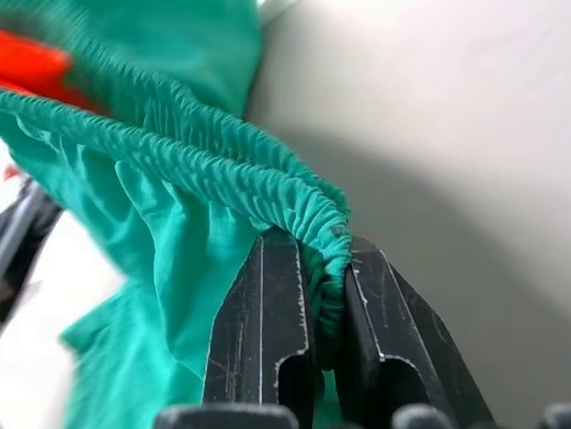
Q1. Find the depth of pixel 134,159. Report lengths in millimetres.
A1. 97 mm.

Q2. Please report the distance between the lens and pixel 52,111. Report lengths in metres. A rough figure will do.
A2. 0.10 m.

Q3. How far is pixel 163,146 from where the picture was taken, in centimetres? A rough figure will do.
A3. 9 cm.

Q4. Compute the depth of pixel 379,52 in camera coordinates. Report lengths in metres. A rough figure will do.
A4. 0.21 m.

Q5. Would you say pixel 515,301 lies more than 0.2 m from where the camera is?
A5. Nope.

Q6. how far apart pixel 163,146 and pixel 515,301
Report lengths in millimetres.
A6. 95 mm.

